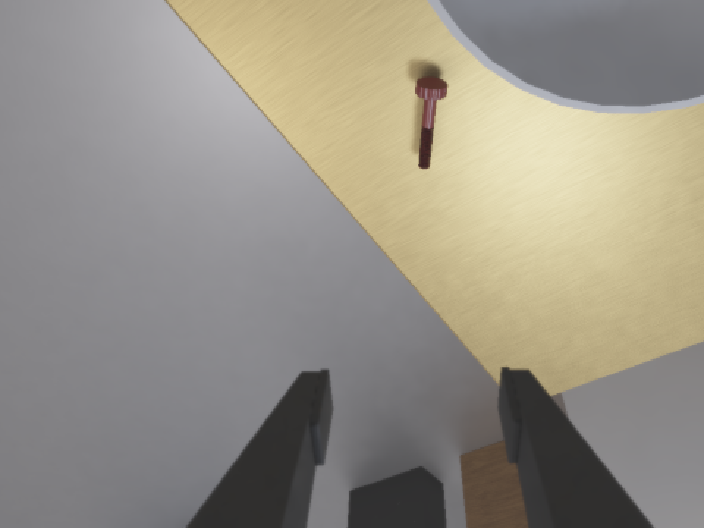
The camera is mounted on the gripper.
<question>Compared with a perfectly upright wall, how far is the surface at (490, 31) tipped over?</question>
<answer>~26°</answer>
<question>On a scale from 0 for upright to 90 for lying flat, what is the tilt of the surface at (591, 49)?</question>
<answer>~39°</answer>
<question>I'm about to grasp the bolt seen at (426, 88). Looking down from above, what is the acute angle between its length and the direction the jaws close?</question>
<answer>~85°</answer>
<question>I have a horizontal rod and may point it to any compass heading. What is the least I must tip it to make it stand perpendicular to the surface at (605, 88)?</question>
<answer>~18°</answer>
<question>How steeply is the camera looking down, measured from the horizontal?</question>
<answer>~49°</answer>
